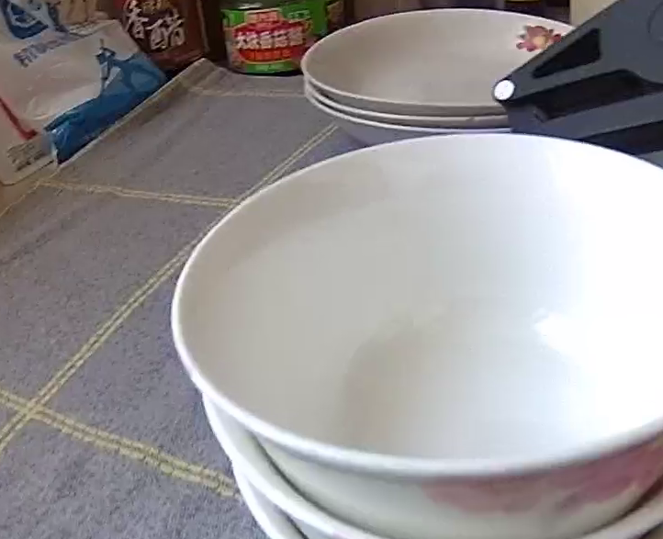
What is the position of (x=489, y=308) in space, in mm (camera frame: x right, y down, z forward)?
(39, 9, 168)

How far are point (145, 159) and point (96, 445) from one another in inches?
9.25

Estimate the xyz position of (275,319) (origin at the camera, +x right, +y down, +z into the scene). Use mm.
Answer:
(-12, 11, 150)

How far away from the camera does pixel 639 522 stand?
9.0cm

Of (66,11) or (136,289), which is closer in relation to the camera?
(136,289)

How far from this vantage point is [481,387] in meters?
0.16

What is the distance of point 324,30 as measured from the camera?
509mm

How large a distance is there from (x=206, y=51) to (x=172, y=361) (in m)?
0.36

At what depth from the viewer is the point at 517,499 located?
8.3 cm

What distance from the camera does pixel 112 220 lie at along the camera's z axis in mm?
353

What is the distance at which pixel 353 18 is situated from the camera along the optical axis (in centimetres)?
56.3

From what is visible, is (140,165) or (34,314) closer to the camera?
(34,314)

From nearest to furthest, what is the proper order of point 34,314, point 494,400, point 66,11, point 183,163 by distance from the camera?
point 494,400 < point 34,314 < point 183,163 < point 66,11

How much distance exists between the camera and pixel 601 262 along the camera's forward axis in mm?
154

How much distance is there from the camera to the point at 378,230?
0.552 feet

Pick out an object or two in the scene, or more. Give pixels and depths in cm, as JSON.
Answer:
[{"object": "salt bag", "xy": [40, 67], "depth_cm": 43.2}]

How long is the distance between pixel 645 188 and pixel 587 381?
0.154ft

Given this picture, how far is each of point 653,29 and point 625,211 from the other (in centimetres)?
6.7
